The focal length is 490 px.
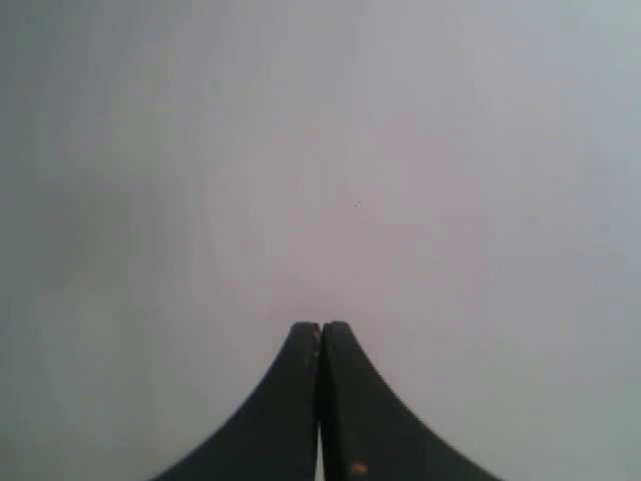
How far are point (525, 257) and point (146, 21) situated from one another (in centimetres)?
31.7

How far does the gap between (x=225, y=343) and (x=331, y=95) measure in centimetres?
19.3

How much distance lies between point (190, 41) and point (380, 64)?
137mm

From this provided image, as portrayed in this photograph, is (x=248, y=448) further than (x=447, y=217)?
No

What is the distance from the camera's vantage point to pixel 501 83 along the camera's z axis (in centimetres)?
34.7

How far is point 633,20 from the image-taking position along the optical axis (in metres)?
0.342

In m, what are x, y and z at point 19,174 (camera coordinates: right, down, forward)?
(-0.224, -0.033, 0.373)

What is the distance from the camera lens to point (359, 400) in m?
0.082

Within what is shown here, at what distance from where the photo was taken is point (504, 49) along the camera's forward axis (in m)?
0.347

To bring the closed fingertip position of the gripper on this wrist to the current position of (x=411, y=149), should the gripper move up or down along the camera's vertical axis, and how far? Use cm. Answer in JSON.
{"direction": "up", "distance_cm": 8.1}

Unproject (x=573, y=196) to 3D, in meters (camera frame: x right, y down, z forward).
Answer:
(0.176, -0.016, 0.344)

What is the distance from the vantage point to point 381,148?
0.350 meters

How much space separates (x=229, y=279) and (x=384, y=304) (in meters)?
0.112

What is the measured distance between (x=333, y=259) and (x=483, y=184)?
0.118 metres

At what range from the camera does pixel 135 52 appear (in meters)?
0.362

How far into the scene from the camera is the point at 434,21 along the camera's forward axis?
1.148 ft

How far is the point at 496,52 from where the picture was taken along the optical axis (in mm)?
347

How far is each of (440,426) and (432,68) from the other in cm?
25.5

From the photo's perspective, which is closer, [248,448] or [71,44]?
[248,448]

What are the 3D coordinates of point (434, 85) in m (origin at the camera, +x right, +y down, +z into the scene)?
(0.081, -0.094, 0.349)

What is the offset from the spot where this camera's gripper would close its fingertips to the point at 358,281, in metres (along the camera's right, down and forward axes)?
(0.028, 0.012, 0.231)

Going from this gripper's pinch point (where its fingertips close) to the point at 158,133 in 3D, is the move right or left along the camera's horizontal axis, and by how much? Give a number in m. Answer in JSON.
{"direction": "left", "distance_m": 0.115}

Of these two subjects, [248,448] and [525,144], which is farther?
[525,144]

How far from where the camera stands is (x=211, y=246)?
361 mm

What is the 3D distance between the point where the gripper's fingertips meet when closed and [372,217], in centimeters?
23.7
